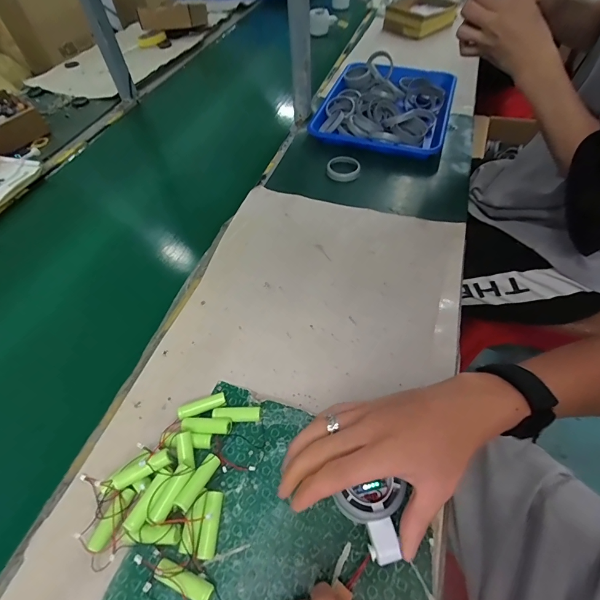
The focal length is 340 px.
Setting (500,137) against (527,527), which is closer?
(527,527)

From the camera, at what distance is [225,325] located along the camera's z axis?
0.426 metres

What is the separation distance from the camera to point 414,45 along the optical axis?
91.8cm

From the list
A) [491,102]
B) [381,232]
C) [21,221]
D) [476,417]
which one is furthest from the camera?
[491,102]

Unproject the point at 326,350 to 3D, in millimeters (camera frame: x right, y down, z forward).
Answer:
(30, 58, 401)

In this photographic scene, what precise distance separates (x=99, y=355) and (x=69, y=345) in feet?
0.177

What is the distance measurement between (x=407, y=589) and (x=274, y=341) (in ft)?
0.836

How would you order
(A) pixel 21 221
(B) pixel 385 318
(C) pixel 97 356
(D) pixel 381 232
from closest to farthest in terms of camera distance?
(B) pixel 385 318, (D) pixel 381 232, (A) pixel 21 221, (C) pixel 97 356

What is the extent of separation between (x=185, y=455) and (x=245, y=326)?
0.158m

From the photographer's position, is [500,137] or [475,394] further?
[500,137]

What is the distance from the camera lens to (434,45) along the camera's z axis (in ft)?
2.867

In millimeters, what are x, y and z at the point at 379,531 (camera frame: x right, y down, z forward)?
(62, 179, 266)

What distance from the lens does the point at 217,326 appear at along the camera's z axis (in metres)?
0.425

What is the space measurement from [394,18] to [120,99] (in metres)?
0.752

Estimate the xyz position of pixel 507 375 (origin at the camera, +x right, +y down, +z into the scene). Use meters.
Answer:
(0.169, 0.061, 0.280)

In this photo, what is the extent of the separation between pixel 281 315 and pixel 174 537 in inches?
9.68

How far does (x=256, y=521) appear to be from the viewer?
0.305 meters

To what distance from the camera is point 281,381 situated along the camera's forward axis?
0.381 meters

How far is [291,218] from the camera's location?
0.526 m

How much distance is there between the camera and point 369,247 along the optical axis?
0.483 meters

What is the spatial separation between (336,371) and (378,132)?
440 millimetres

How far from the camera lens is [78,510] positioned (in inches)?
12.26
